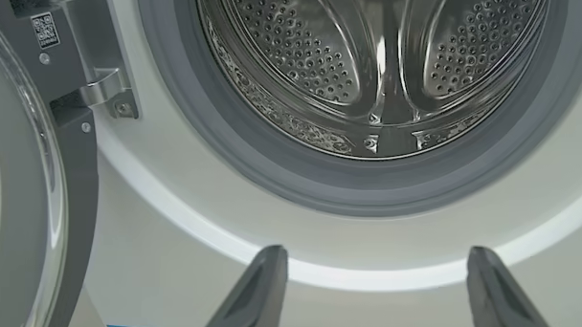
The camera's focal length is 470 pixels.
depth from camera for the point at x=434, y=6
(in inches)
about 24.0 inches

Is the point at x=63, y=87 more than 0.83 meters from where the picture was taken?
nope

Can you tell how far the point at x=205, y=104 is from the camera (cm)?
about 39.0 centimeters

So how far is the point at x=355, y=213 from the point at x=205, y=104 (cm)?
about 15.5 centimeters

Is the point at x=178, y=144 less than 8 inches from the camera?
nope

